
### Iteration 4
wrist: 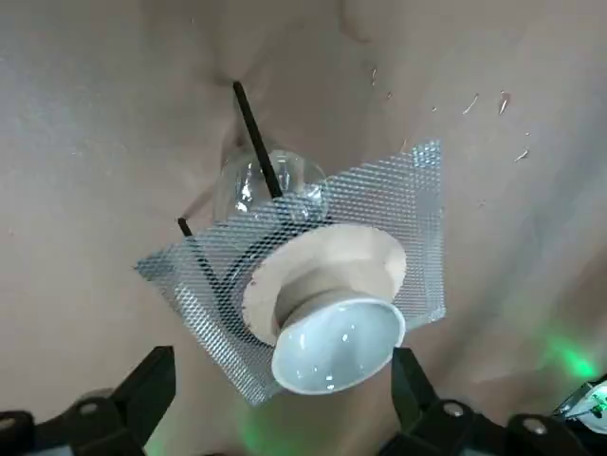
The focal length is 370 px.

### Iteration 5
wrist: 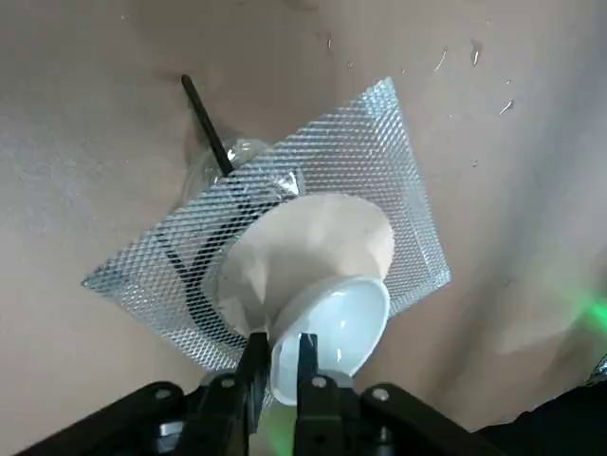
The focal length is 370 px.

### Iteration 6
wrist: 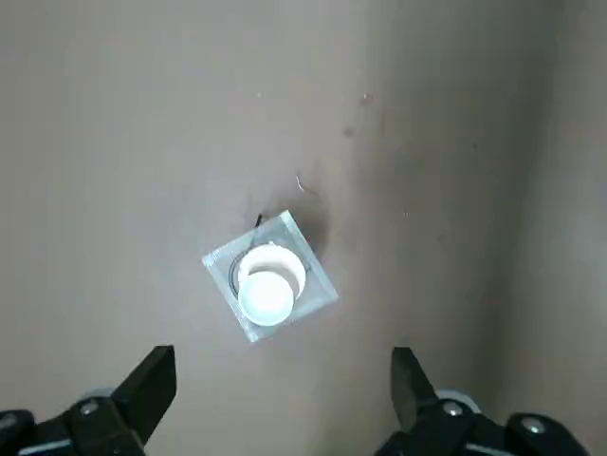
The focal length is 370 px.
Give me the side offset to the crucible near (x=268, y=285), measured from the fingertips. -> Just about 40 mm left.
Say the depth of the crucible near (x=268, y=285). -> About 435 mm.
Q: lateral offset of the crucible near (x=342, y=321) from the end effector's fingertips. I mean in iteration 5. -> Should be 24 mm right.
